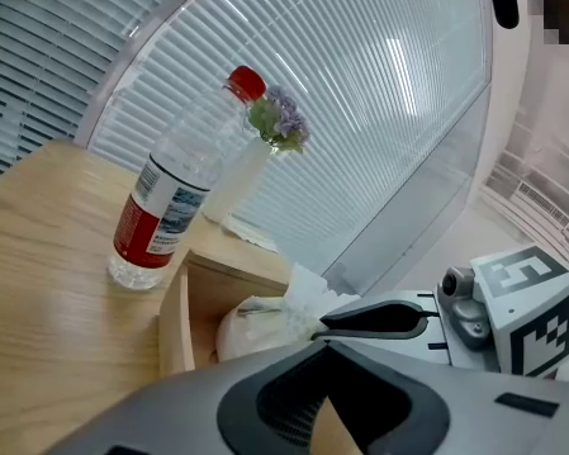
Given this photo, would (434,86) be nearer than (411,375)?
No

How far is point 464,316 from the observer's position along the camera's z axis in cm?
8.1

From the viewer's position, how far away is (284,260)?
528 millimetres

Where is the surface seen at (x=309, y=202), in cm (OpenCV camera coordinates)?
(9.1, -9.4, 69.7)

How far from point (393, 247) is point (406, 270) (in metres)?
1.153

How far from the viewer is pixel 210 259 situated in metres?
0.162

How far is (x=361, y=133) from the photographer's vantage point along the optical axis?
603 millimetres

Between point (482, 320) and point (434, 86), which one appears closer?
point (482, 320)

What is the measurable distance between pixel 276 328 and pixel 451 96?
122.5 centimetres

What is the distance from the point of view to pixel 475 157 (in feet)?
4.013

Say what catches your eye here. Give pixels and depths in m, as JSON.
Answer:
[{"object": "holder", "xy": [175, 323], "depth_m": 0.116}]

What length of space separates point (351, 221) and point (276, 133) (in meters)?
0.630

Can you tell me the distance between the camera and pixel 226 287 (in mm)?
180

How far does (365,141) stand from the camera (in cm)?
63.1

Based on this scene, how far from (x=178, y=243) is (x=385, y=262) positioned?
1684 millimetres

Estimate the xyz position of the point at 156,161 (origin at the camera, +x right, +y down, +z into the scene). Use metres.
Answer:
(-0.097, -0.050, 0.135)

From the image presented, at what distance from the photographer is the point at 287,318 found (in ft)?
0.487

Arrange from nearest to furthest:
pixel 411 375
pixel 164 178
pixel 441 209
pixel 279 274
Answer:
pixel 411 375 < pixel 164 178 < pixel 279 274 < pixel 441 209
